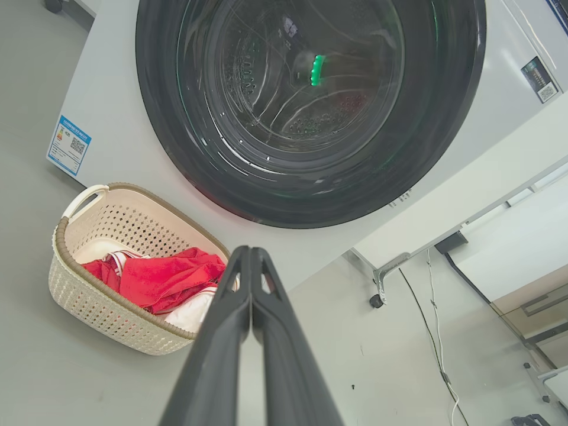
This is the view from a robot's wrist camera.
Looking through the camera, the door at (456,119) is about 39.1 centimetres away.
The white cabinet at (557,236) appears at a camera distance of 260.0 centimetres.
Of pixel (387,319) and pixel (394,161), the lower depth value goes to pixel (394,161).
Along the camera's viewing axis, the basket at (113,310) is 35.2 centimetres out.
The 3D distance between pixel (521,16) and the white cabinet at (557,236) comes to 307.0 centimetres.
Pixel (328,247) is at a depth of 55.9 centimetres.
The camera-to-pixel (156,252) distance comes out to 55.1 centimetres.
